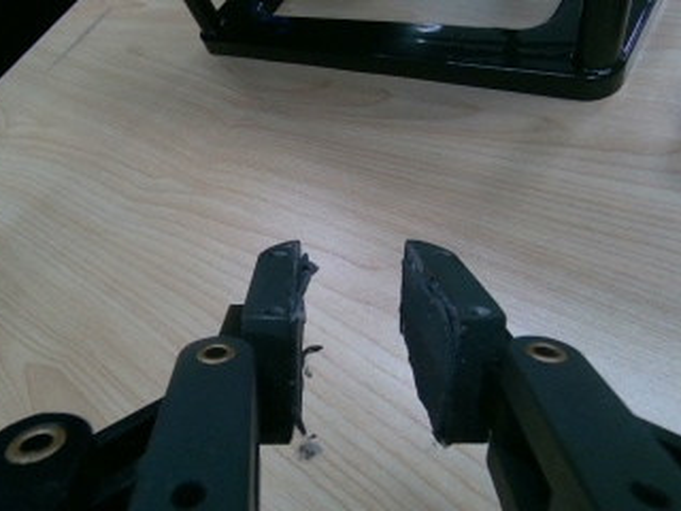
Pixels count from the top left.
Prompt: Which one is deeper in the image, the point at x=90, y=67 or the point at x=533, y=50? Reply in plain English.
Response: The point at x=90, y=67.

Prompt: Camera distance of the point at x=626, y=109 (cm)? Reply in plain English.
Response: Looks like 20.0 centimetres.

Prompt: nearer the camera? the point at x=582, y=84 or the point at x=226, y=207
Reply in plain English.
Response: The point at x=582, y=84.

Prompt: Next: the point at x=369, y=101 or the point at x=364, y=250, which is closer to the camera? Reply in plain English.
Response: The point at x=364, y=250 is in front.

